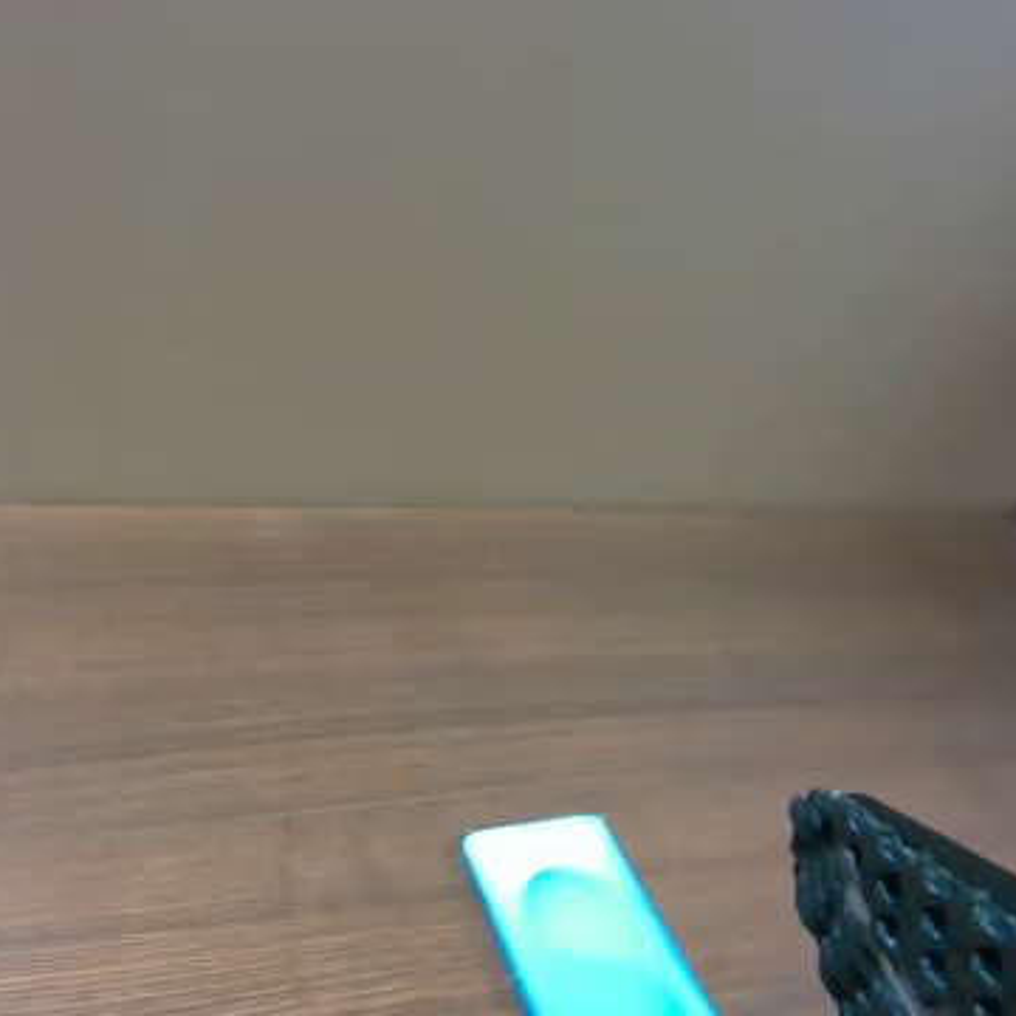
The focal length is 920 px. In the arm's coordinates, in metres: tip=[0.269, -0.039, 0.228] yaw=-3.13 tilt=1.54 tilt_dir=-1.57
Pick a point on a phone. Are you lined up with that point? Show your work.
Phone: pixel (596, 960)
Spot straight below the gripper: below the picture
Gap right in the picture ≈ 0.113 m
Gap up in the picture ≈ 0.161 m
Picture right, in the arm's axes = (cos(yaw), sin(yaw)) = (cos(-3.13), sin(-3.13)) = (-1.000, -0.012)
Picture up, in the arm's axes = (-sin(yaw), cos(yaw)) = (0.012, -1.000)
Move = gap right × picture right + gap up × picture up = 0.113 × (-1.000, -0.012) + 0.161 × (0.012, -1.000) = (-0.111, -0.162) m
New position = tip + move = (0.269, -0.039) + (-0.111, -0.162) = (0.158, -0.201) m
Length of the move = √((-0.111)² + (-0.162)²) = 0.196 m
Lined up (within 0.02 m)? 0.196 ≥ 0.02, so no
